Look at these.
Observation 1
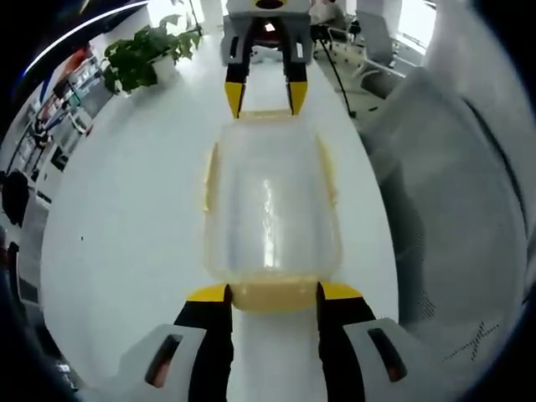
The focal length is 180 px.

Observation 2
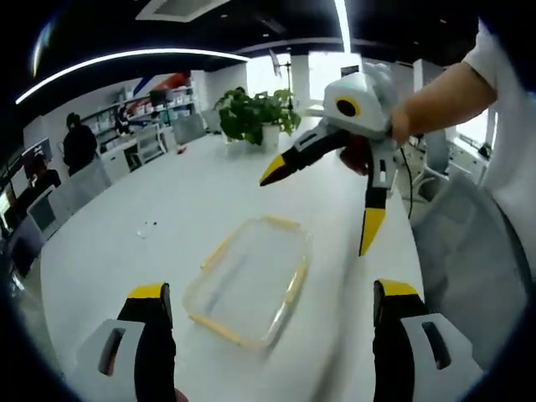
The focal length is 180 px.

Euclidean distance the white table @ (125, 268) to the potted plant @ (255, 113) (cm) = 64.7
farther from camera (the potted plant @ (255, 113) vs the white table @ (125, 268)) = potted plant
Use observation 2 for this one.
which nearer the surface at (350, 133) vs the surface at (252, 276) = surface at (350, 133)
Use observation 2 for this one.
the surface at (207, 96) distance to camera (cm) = 549.3
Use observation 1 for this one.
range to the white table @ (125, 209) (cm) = 23.5
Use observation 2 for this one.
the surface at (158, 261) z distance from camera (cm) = 27.8
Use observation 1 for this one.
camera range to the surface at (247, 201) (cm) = 20.8
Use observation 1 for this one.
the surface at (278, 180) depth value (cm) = 21.6
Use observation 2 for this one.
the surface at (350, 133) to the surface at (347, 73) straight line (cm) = 302.4
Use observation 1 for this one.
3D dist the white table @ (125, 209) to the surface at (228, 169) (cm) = 20.9
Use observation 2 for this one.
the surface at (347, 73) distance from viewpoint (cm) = 216.0
